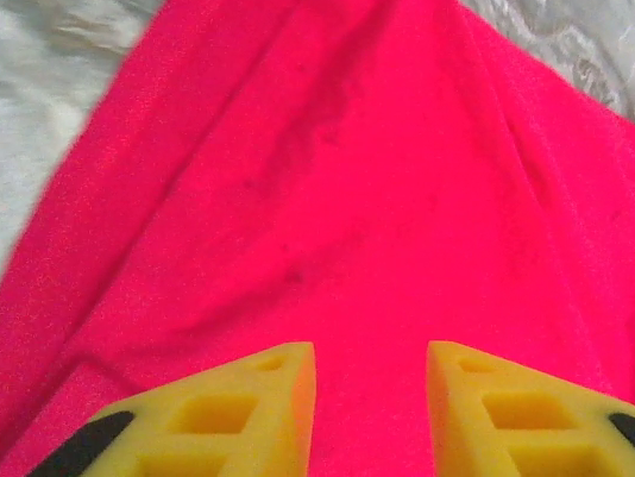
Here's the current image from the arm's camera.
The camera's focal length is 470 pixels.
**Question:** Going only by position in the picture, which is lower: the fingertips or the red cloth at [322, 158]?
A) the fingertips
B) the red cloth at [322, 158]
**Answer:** A

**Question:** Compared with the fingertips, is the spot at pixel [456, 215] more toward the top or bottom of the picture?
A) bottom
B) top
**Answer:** B

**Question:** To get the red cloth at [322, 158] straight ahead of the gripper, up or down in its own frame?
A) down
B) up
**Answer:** A

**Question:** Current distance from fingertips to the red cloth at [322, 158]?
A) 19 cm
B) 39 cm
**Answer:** A

